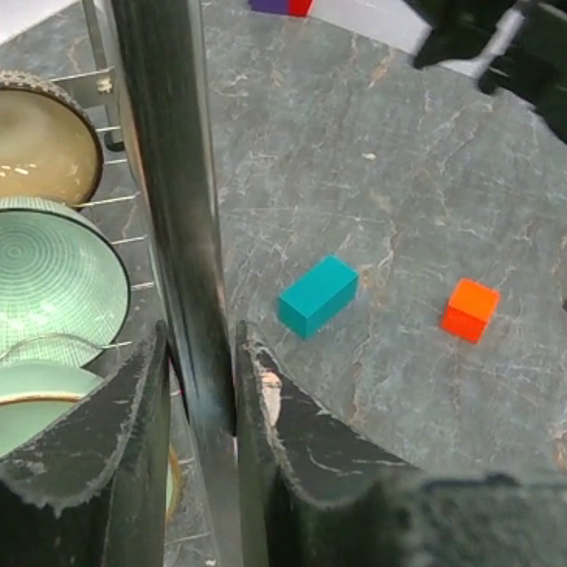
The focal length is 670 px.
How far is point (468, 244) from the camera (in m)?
0.475
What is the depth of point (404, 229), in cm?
48.6
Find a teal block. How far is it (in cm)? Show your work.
Location: (323, 291)
Edges: (285, 324), (350, 268)
Size in the image = sqrt((350 - 285)**2 + (324 - 268)**2) = 86 px
True size ~ 5.5 cm
Depth = focal length * true size / size in the image = 670 * 5.5 / 86 = 42.8 cm
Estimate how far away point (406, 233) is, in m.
0.484
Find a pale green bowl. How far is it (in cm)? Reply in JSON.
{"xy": [16, 277], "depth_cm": 37.0}
